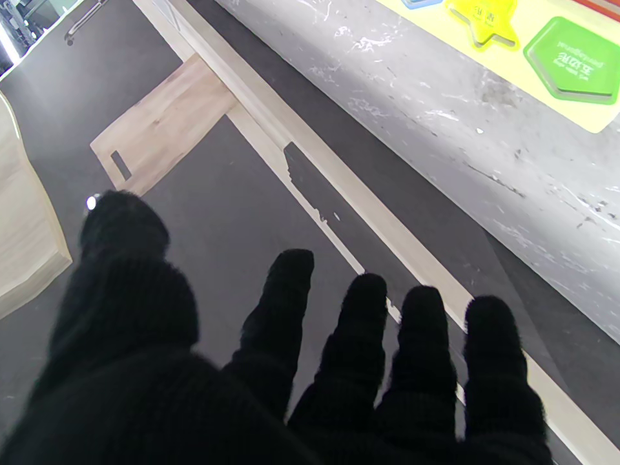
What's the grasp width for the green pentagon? Maybe 4.6cm.
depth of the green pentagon The depth is 16.5cm.
